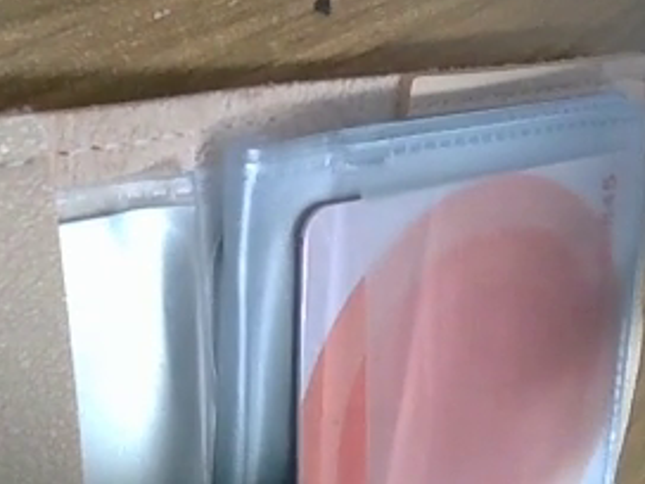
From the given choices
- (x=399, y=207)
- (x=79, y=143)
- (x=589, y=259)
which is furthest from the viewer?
(x=589, y=259)

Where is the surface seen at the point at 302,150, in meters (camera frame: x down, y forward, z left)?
(-0.008, 0.084, 0.002)

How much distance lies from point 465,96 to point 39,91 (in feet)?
0.174

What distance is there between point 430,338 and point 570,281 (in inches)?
1.07

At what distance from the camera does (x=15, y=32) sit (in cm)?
6.8

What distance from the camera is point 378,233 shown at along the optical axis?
0.092 m

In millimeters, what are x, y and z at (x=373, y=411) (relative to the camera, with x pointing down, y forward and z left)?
(17, 95, -5)

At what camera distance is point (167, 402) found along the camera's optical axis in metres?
0.079

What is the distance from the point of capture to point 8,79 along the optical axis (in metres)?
0.068

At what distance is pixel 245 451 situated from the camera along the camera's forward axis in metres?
0.085

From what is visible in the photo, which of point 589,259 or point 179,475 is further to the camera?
point 589,259

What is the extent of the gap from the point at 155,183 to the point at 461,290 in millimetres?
41

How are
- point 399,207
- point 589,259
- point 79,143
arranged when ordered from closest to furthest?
point 79,143
point 399,207
point 589,259

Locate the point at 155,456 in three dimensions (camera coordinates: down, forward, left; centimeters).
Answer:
(1.9, 7.9, 1.4)

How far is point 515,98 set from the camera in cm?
11.5

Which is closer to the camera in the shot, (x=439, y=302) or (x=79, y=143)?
(x=79, y=143)

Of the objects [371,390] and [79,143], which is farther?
[371,390]

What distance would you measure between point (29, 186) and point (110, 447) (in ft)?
0.076

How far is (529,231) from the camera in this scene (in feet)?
0.363

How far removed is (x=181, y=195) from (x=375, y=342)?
0.090ft

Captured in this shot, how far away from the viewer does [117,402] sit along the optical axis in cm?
7.6

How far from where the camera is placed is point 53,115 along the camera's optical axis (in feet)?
0.227
